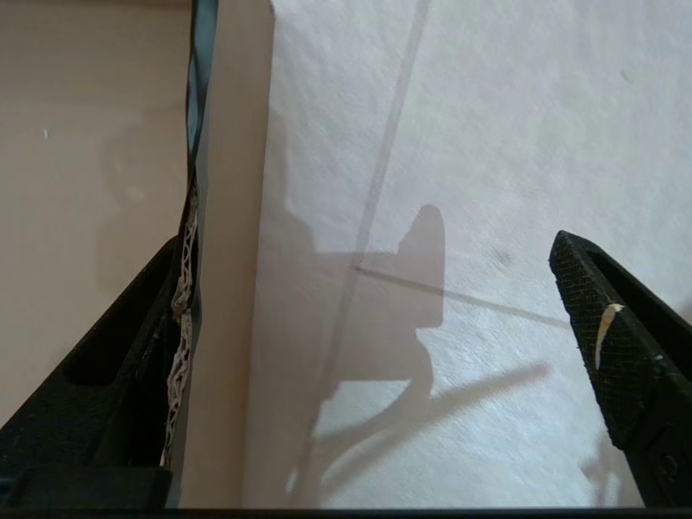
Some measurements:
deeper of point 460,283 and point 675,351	point 460,283
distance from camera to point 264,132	0.195 m
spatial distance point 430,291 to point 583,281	0.099 m
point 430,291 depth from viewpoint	0.200 m
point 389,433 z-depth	0.201 m
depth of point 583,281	0.102 m
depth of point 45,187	0.190 m
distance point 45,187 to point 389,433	0.178 m
